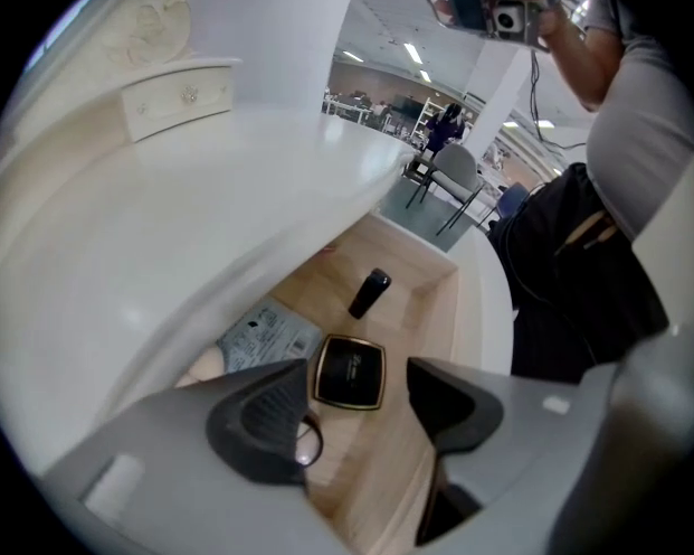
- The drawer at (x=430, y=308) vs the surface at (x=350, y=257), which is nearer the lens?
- Should be the drawer at (x=430, y=308).
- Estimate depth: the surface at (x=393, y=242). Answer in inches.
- The camera is 8.5 in from the surface at (x=393, y=242).
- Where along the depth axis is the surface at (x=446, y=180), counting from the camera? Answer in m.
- Maybe 1.208 m.
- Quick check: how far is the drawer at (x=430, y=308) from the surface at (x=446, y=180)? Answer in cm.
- My estimate is 152.3 cm.
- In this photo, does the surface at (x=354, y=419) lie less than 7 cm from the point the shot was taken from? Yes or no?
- No.
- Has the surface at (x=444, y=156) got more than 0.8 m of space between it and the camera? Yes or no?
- Yes.
